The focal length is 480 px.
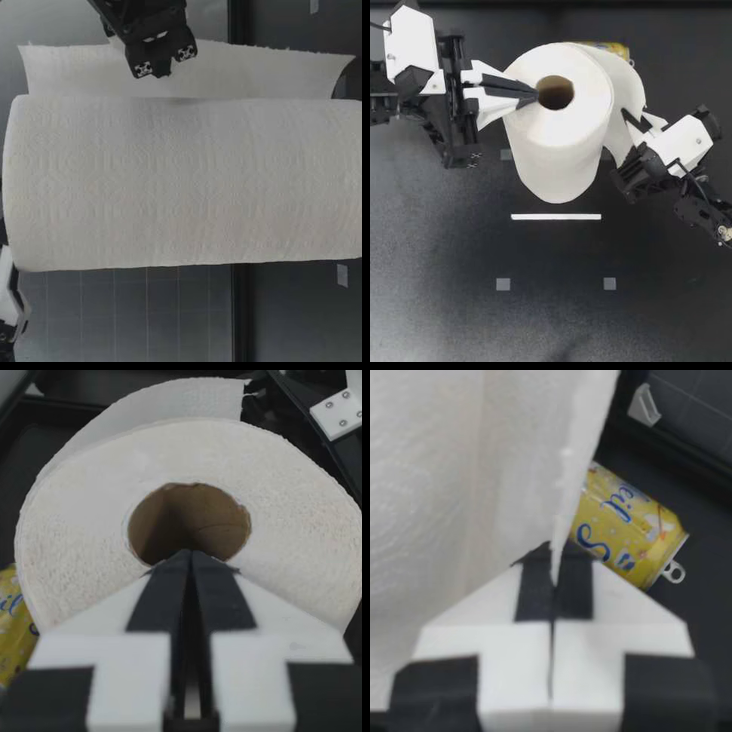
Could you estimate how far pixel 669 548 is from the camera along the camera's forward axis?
0.343 m

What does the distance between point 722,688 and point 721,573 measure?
0.352 feet

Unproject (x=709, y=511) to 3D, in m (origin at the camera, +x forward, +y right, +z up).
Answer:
(0.454, 0.149, 0.037)

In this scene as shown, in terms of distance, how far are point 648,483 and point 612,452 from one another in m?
0.051

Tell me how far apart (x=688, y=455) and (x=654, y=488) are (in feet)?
0.205

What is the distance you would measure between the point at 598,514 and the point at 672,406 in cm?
22.1

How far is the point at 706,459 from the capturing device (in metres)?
0.488

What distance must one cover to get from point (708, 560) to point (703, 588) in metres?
0.033

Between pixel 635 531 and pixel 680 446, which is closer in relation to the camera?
pixel 635 531

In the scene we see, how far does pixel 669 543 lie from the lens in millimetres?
340

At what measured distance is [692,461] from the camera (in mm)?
485

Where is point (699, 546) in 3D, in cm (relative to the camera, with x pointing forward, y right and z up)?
(42.1, 13.0, 0.4)

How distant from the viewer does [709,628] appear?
36.6cm

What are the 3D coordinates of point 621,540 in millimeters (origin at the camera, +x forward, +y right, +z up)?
(341, 50, 8)

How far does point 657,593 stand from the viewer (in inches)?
14.86

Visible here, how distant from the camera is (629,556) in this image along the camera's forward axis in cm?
34.5

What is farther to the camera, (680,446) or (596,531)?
(680,446)

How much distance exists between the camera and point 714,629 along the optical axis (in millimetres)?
366

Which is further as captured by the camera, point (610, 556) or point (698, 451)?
point (698, 451)

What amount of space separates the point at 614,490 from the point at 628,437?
0.541 feet

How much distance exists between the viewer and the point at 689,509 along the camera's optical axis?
45.0 cm
